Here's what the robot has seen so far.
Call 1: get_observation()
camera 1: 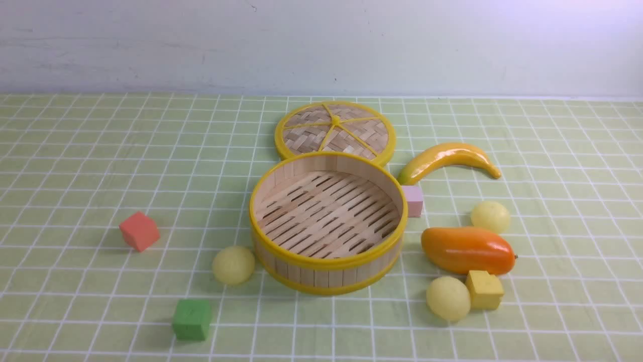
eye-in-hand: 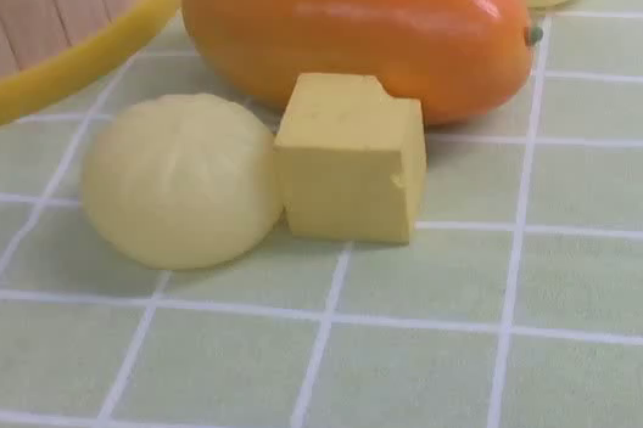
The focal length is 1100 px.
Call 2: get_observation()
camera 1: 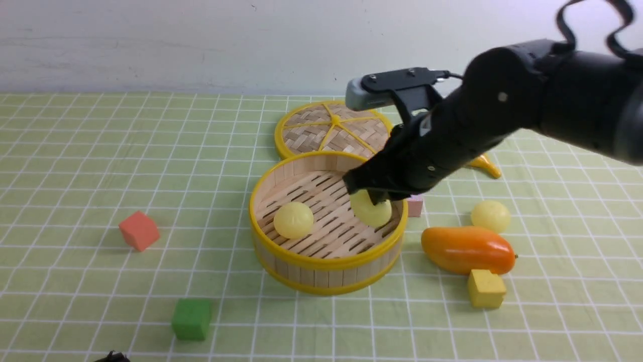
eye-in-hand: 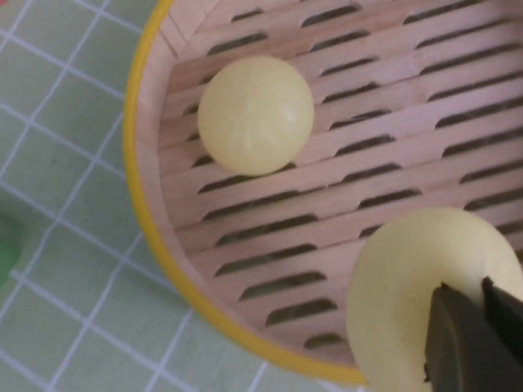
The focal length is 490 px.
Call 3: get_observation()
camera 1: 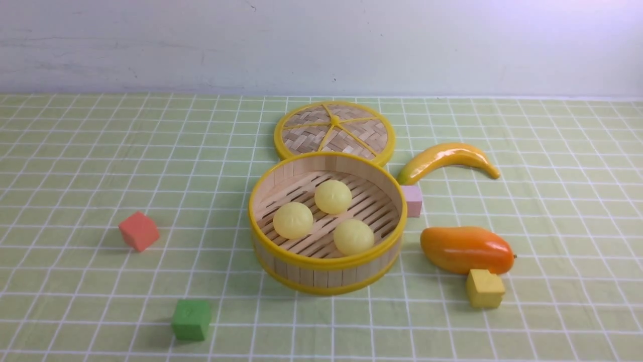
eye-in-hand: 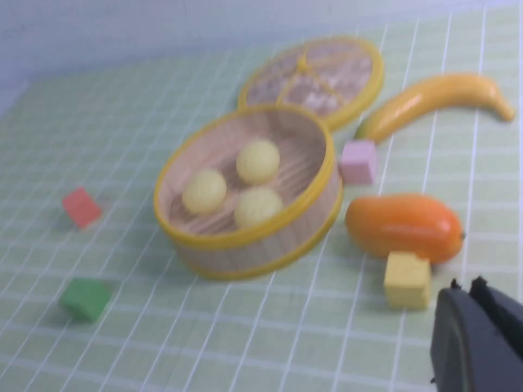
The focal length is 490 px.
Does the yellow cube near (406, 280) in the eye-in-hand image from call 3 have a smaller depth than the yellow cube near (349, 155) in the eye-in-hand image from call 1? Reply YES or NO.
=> NO
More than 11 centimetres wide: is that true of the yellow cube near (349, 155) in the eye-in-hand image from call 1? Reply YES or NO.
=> NO
